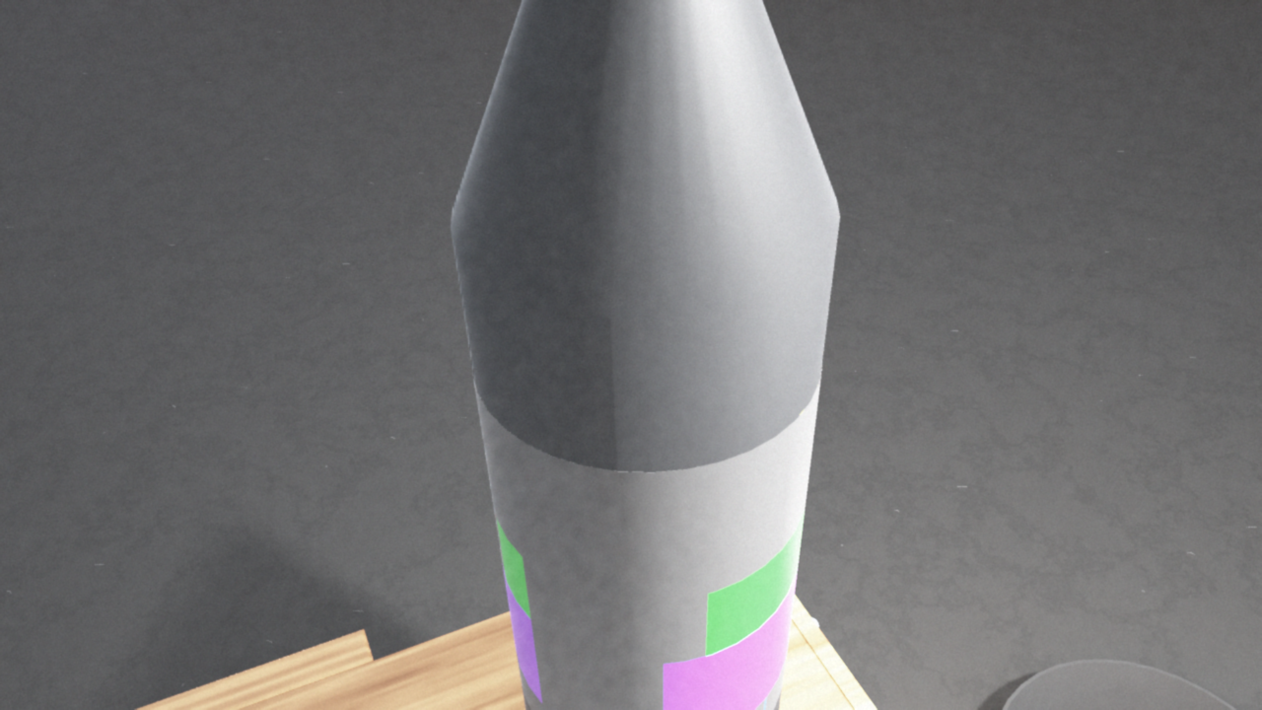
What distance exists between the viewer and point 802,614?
343 mm

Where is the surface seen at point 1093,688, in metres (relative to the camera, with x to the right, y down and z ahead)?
(0.404, 0.292, 0.867)

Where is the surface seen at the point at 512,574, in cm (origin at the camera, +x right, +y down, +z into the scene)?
(-2.8, 5.2, 23.5)

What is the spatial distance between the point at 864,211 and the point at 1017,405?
480 millimetres

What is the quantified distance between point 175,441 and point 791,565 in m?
1.113

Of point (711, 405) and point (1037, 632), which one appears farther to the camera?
point (1037, 632)

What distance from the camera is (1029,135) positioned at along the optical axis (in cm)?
176.4

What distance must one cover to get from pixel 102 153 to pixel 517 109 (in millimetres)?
1903

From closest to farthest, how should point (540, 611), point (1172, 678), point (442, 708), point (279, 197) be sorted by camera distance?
point (540, 611) < point (442, 708) < point (1172, 678) < point (279, 197)

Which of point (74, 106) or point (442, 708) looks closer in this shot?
point (442, 708)

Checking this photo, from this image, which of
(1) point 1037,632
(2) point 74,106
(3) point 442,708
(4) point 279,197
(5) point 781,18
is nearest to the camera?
(3) point 442,708

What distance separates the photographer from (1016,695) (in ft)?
2.758

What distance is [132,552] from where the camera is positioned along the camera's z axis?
1.046 m

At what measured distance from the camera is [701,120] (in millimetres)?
159

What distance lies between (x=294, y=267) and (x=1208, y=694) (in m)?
1.249

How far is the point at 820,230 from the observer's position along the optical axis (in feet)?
0.588

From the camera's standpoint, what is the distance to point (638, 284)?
16.5cm

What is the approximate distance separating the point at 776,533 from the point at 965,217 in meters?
1.441

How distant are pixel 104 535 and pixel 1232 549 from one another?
118.3 cm

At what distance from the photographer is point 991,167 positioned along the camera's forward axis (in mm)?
1675

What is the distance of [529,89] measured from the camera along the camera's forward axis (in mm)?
164

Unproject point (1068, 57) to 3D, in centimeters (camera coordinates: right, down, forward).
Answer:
(89.8, -61.0, 203.8)
